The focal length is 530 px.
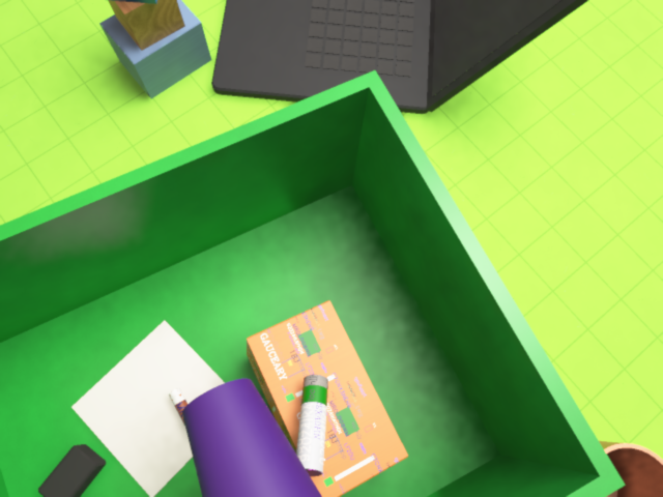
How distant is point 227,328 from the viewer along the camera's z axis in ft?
1.587

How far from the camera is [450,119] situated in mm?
559

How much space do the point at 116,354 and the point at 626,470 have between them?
1.455 feet

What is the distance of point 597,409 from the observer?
47.7cm

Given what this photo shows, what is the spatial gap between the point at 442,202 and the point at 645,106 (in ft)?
1.211

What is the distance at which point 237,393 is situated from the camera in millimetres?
329

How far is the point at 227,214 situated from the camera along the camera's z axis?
453 mm

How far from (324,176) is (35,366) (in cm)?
30.4

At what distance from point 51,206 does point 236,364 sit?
0.211 m

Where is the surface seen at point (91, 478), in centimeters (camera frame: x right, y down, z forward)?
(-19.4, 18.7, 43.3)

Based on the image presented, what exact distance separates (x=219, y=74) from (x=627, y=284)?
1.495 ft

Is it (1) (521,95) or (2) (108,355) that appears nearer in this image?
(2) (108,355)

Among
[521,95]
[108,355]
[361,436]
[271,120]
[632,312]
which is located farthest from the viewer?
[521,95]

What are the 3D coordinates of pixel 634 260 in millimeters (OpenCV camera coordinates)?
(295, 12, 520)

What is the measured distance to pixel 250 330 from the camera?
48.4 cm

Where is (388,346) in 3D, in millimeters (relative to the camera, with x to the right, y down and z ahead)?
(52, 89, 484)

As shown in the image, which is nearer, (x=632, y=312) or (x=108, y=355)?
(x=108, y=355)

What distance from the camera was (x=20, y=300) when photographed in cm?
41.6

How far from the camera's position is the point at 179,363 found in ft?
1.544

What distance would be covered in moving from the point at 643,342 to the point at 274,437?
0.371 meters

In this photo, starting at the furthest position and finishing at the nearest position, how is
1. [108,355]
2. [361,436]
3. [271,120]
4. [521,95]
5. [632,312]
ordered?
[521,95]
[632,312]
[108,355]
[361,436]
[271,120]

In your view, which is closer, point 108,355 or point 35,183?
point 108,355

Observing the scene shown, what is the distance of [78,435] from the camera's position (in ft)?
1.485
